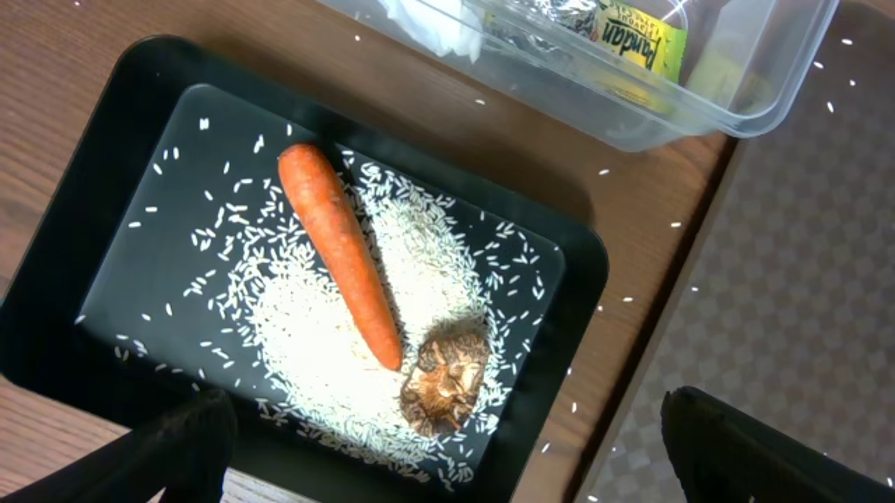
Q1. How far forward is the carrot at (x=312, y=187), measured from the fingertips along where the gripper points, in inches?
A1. 6.2

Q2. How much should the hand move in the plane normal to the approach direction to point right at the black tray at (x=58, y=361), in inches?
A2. 8.3 left / 3.4 down

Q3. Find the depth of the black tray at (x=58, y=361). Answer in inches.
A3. 9.5

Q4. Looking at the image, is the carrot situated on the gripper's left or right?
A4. left

